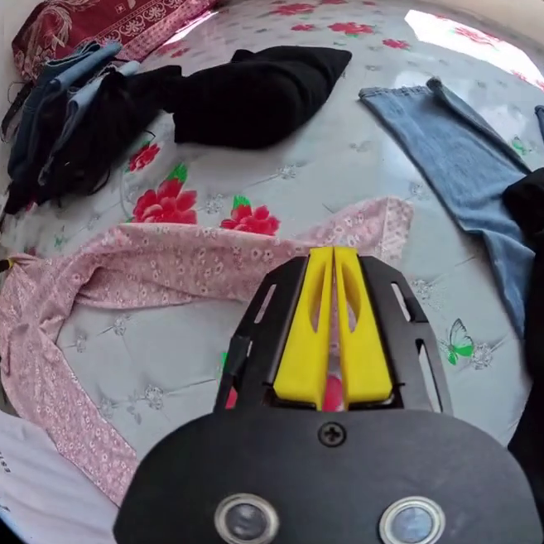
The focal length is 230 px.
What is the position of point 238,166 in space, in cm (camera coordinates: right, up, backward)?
(-5.5, 15.5, -32.7)

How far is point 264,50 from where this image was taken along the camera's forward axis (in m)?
0.364

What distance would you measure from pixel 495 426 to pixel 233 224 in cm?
41.6

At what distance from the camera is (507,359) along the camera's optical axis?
167 mm

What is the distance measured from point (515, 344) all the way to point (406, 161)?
0.947ft

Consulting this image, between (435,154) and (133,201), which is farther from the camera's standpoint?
(133,201)

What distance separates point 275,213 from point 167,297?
0.178m

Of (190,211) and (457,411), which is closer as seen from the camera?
(457,411)

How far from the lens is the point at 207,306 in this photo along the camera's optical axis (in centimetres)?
27.9

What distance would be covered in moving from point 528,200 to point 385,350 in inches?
13.01

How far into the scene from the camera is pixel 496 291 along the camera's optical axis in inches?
7.51

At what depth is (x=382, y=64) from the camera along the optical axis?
1.100ft

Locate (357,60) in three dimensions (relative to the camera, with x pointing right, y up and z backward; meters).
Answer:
(0.159, 0.461, -0.351)

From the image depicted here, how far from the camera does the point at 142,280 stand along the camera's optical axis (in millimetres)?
308

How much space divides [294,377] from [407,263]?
0.739ft

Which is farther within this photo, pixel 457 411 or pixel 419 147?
pixel 419 147

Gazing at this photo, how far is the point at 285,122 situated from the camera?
0.262 metres

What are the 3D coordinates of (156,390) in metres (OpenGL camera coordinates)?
(-0.154, -0.150, -0.267)

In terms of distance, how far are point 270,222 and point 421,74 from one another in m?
0.462

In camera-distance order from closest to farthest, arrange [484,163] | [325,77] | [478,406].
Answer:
1. [478,406]
2. [484,163]
3. [325,77]

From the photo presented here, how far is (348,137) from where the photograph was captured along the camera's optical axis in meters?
0.296

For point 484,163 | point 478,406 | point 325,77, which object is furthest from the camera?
point 325,77

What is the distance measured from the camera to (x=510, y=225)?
192 millimetres
